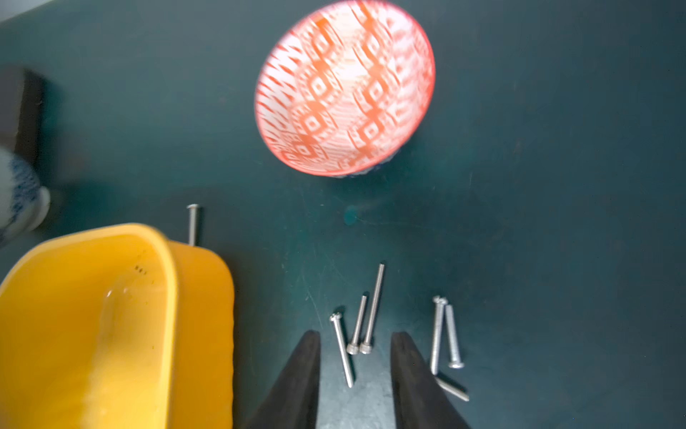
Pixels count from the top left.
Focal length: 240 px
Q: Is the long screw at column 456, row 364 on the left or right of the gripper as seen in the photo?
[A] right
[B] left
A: [A]
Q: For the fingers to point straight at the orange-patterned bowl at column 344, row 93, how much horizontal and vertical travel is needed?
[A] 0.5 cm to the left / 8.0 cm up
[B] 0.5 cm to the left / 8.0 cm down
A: [A]
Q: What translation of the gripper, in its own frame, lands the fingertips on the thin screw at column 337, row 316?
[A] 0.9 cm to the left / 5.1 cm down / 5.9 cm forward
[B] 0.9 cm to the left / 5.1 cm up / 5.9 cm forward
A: [A]
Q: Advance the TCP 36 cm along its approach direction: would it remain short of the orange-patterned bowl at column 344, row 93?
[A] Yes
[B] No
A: [B]
